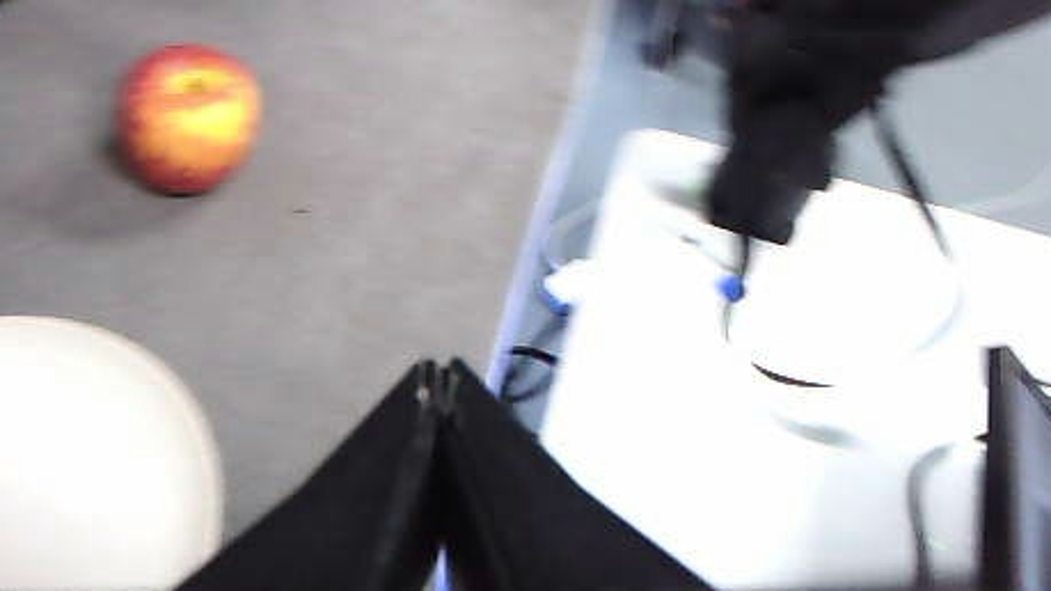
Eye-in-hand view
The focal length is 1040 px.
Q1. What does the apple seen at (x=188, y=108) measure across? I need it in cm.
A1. 7.2 centimetres.

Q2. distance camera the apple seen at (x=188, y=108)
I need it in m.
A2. 0.536 metres.

